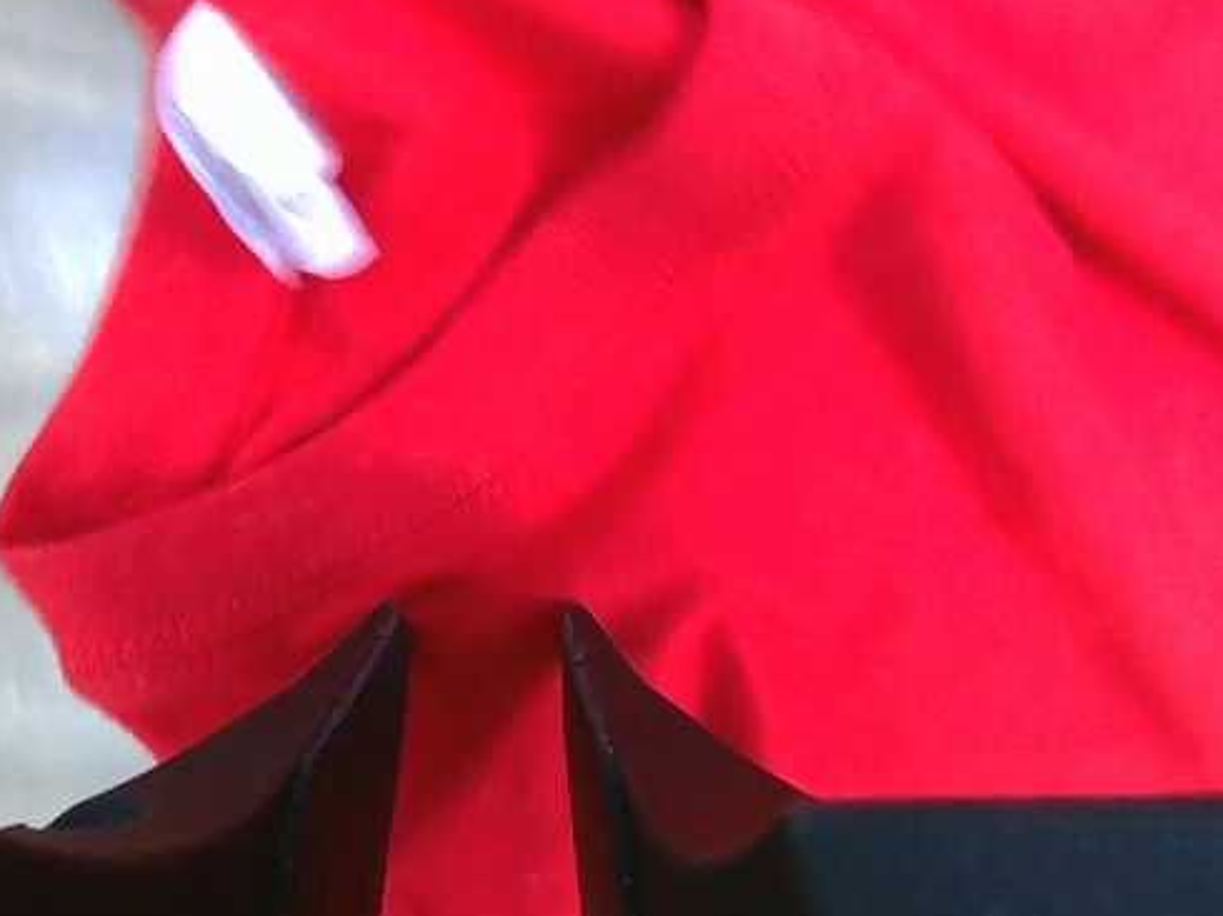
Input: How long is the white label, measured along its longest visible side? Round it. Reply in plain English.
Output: I'd guess 4 cm.
